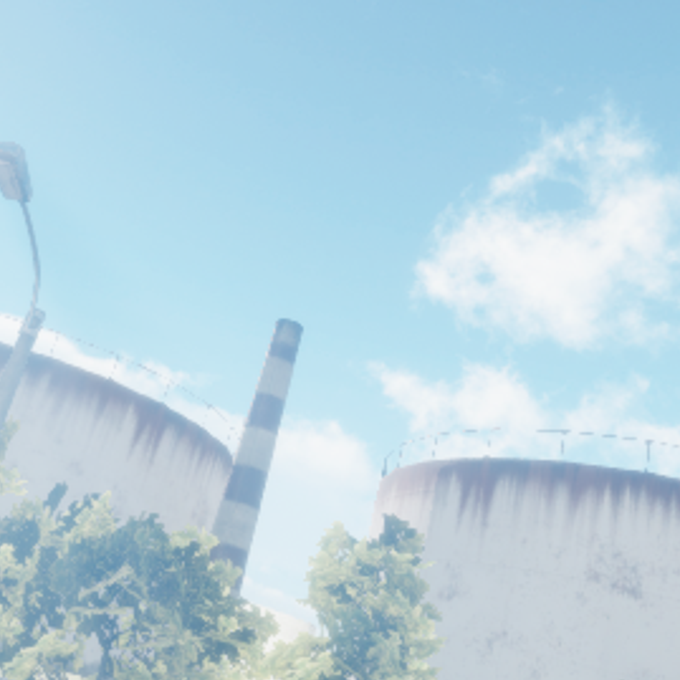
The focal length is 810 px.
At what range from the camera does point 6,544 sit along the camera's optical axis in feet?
55.1

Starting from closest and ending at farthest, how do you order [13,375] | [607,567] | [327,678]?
[13,375]
[327,678]
[607,567]

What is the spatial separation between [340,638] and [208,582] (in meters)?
4.15

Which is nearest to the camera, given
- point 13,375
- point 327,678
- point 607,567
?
point 13,375

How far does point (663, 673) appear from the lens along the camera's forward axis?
231 feet

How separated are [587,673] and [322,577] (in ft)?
205

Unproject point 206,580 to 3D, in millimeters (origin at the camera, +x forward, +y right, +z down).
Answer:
(17510, -3022, 5335)

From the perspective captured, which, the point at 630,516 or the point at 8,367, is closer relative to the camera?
the point at 8,367

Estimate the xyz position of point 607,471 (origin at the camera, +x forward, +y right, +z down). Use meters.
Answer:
(78.38, 24.04, 12.38)

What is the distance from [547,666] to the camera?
72.3 metres

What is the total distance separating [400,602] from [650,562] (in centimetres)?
6451

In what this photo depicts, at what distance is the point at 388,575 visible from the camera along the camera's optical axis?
16.8 meters

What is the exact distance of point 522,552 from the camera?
7771 centimetres

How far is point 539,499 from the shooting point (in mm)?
79237

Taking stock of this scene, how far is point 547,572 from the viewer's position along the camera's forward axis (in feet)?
248

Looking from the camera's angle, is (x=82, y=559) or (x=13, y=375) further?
(x=82, y=559)

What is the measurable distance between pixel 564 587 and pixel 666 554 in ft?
29.3

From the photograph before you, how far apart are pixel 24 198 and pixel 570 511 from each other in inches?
2907

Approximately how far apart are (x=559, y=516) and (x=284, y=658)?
65.4m

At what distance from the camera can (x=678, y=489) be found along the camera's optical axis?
252 ft

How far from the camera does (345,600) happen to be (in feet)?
56.2

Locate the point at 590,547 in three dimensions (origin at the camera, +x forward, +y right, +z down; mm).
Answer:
(75793, 21749, 18784)

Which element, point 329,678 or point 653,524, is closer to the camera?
point 329,678
